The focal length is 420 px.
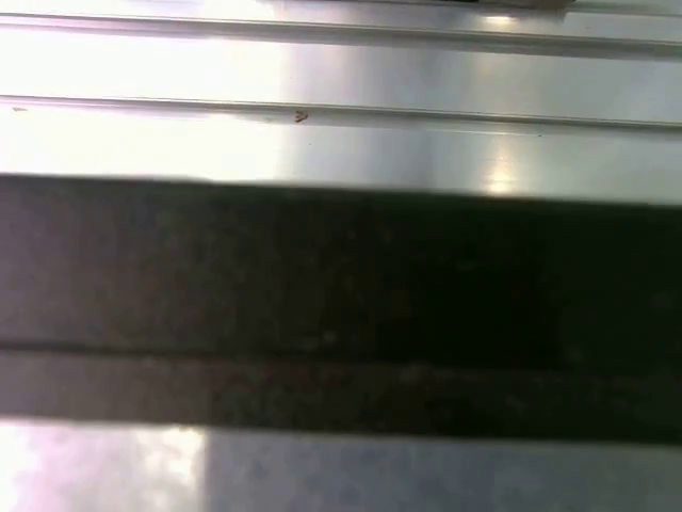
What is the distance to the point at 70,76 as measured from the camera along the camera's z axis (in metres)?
0.20

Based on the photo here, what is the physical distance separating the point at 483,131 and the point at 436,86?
0.101 ft

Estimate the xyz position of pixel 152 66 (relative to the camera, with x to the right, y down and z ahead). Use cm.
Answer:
(-8.8, -9.2, 19.9)

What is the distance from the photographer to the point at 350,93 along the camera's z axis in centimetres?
20.0

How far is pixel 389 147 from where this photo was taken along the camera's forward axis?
20.2cm

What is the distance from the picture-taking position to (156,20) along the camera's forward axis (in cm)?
19.9

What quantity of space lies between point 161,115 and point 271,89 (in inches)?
2.12

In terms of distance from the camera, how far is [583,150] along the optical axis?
0.654 feet

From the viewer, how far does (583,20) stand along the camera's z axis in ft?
0.66

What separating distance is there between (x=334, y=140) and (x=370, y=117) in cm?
2.0

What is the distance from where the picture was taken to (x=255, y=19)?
0.20 meters

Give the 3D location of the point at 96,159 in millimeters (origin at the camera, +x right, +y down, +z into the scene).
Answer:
(-115, -48, 199)

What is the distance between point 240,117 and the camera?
202 mm

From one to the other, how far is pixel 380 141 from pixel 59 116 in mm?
154

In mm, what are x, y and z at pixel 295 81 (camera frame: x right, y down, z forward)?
(-20, -85, 200)

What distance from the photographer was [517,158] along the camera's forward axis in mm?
200

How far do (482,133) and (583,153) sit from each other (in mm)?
49

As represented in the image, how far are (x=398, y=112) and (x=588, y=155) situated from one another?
0.09m
